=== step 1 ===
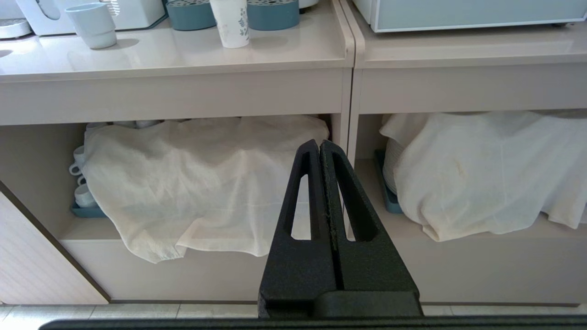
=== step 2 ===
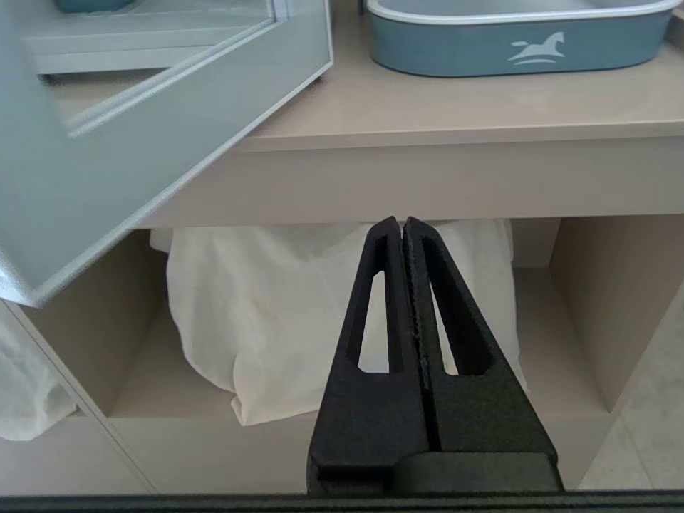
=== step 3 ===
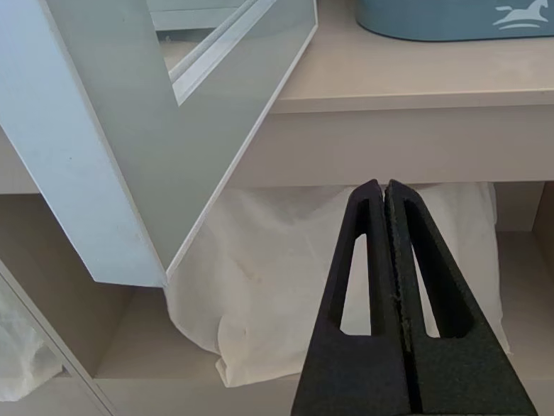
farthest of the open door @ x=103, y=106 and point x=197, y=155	point x=197, y=155
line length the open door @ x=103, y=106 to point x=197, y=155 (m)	0.076
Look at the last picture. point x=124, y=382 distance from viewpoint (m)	0.801
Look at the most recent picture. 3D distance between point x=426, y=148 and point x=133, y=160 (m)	0.313
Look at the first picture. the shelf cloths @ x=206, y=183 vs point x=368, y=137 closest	shelf cloths @ x=206, y=183
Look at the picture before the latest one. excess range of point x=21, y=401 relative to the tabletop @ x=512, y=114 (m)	0.376
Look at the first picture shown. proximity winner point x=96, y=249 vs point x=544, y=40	point x=544, y=40
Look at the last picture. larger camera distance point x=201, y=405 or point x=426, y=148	point x=201, y=405
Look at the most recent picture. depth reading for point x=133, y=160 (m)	0.191
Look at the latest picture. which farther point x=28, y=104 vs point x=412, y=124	point x=412, y=124
